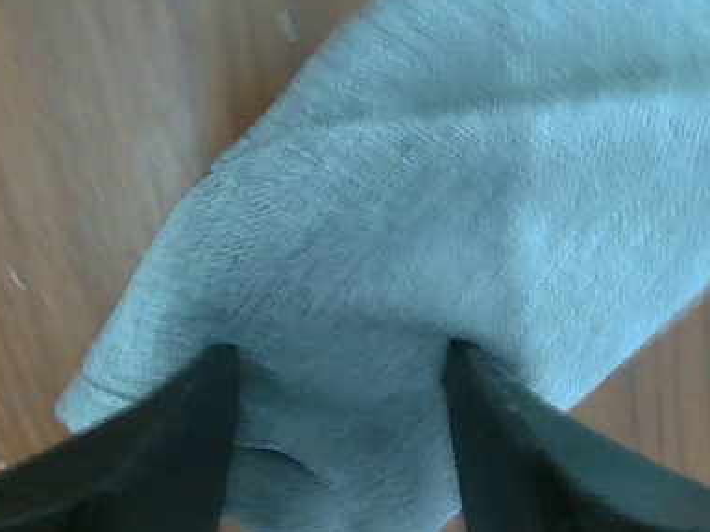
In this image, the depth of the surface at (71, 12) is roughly 13.6 centimetres.
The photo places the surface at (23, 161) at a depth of 14.5 centimetres.
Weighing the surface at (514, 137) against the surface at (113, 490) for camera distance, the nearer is the surface at (113, 490).
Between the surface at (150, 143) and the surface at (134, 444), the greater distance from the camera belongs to the surface at (150, 143).
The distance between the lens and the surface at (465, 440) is 12.4 centimetres.
